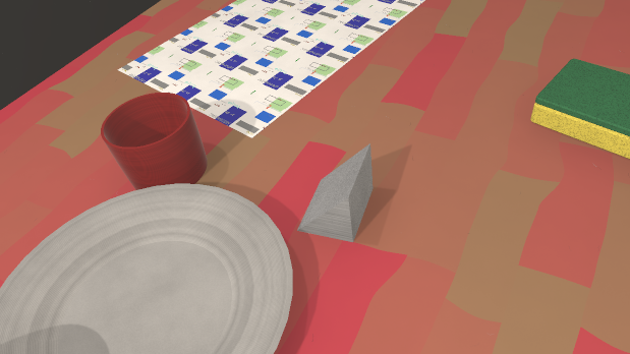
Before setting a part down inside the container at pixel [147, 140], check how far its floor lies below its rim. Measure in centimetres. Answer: approximately 5 cm
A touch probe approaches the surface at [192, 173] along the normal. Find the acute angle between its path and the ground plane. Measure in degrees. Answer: approximately 4°
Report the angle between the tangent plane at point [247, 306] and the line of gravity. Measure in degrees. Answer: approximately 68°
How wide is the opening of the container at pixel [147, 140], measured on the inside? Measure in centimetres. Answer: approximately 6 cm
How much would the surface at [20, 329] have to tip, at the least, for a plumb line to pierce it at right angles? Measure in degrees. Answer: approximately 22°
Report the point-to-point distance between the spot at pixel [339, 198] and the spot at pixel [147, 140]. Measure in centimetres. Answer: approximately 19 cm
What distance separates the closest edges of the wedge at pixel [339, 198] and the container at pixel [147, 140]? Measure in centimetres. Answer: approximately 10 cm
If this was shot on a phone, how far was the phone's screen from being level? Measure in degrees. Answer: approximately 45°
